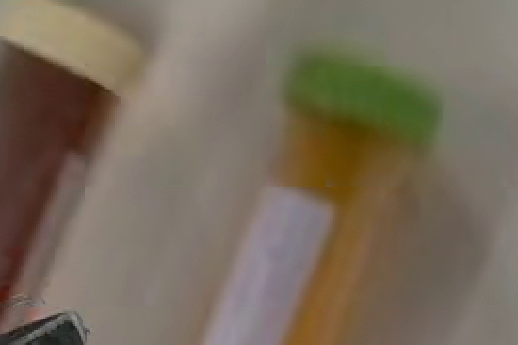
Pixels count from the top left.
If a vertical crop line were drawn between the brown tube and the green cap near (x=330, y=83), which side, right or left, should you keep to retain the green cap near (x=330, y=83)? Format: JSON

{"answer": "right"}

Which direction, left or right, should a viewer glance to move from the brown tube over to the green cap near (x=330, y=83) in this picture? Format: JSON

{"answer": "right"}

